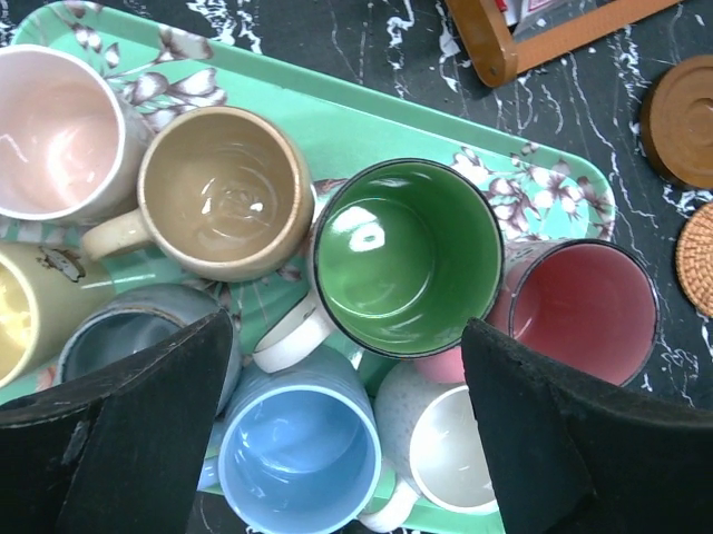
Looking at this photo, is point (60, 293) or point (77, 508) farther from where the picture was taken?

point (60, 293)

Need depth of point (465, 307) from the camera. I need it in centimeters.

24.7 cm

How far apart, point to point, are point (187, 200) and point (77, 508)? I need it in centimeters.

24.6 cm

What's the z-distance of point (105, 238) from the camera? I need it in centimeters.

23.3 cm

From where the camera stands, is point (187, 200) or point (129, 497) closer?

point (129, 497)

